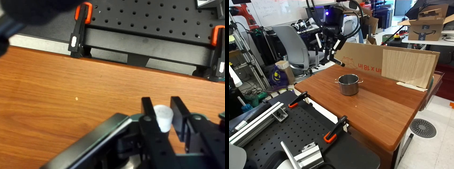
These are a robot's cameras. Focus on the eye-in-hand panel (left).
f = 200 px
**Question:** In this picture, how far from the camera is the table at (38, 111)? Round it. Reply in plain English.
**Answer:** Roughly 0.37 m from the viewpoint.

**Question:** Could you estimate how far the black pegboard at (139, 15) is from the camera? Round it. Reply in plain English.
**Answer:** Roughly 0.38 m from the viewpoint.

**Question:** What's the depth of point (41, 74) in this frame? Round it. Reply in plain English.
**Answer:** 0.37 m.

